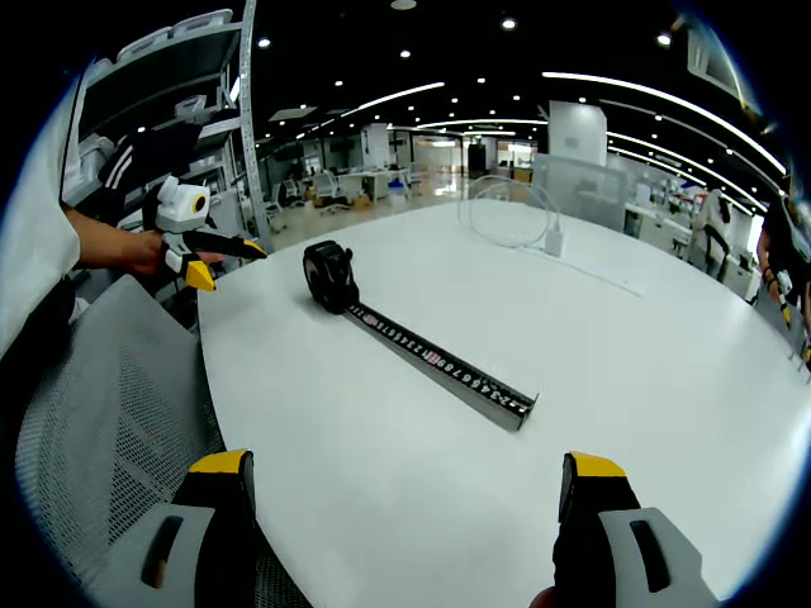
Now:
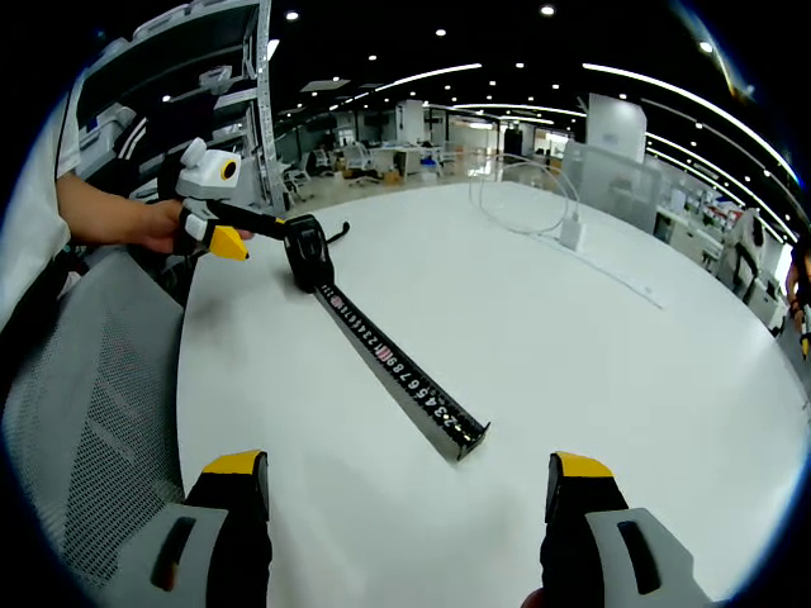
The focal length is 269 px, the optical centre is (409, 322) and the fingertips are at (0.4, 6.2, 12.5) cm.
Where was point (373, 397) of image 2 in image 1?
[425, 393]
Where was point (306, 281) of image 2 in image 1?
[333, 304]
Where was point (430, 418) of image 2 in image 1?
[488, 401]
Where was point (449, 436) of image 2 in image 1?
[509, 412]
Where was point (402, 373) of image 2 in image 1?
[453, 370]
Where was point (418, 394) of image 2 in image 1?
[473, 385]
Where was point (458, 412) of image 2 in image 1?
[509, 392]
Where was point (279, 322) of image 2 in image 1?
[316, 341]
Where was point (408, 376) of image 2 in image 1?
[460, 372]
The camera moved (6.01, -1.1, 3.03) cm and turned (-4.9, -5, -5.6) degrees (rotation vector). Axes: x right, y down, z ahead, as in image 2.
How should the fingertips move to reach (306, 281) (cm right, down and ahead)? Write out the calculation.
Match in image 1: (333, 304)
Lens distortion: too large to triangulate
Depth by eye ≈ 30.1 cm
Right of the camera ≈ -12.4 cm
Down from the camera ≈ -4.9 cm
From the fingertips = (right, down, depth) - fingertips = (-12.4, -4.9, 30.1) - (0.4, 6.2, 12.5) = (-12.8, -11.1, 17.6) cm
Would closing now pinch that exact spot? no
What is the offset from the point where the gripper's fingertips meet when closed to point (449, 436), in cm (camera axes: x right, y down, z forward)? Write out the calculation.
Match in image 1: (509, 412)
Lens distortion: too large to triangulate
Depth by eye ≈ 15.4 cm
Right of the camera ≈ 2.4 cm
Down from the camera ≈ 7.0 cm
From the fingertips = (right, down, depth) - fingertips = (2.4, 7.0, 15.4) - (0.4, 6.2, 12.5) = (2.0, 0.8, 2.9) cm
Would closing now pinch that exact spot? no
